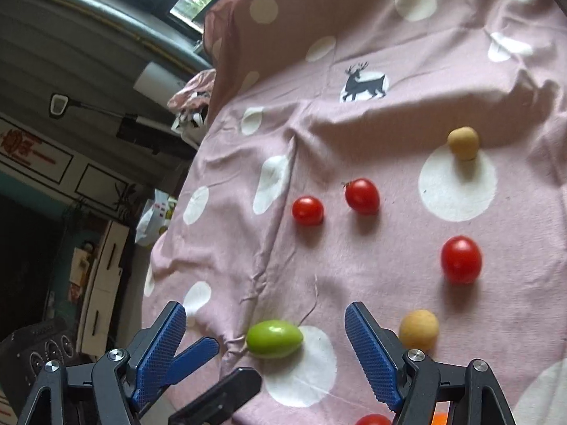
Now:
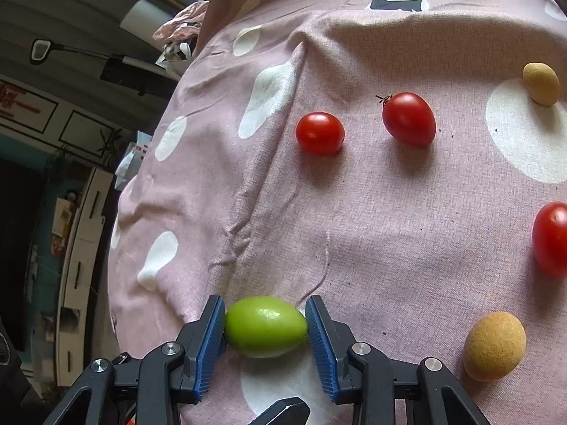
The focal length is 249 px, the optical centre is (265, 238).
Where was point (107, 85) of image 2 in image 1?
[122, 142]
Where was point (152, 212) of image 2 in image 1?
[186, 266]
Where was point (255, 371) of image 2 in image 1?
[272, 370]
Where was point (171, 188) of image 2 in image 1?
[202, 247]
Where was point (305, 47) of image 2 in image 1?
[295, 141]
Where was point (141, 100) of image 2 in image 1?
[155, 158]
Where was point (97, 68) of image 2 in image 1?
[112, 125]
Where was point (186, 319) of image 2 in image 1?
[226, 338]
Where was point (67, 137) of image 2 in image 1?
[83, 189]
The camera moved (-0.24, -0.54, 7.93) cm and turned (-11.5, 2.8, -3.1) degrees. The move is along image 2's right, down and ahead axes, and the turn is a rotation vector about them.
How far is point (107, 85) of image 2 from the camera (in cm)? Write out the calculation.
Match in image 1: (122, 142)
Lens distortion: too large to triangulate
Depth ~ 132.5 cm
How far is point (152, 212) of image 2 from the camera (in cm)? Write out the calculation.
Match in image 1: (186, 266)
Lens distortion: too large to triangulate
Depth ~ 27.1 cm
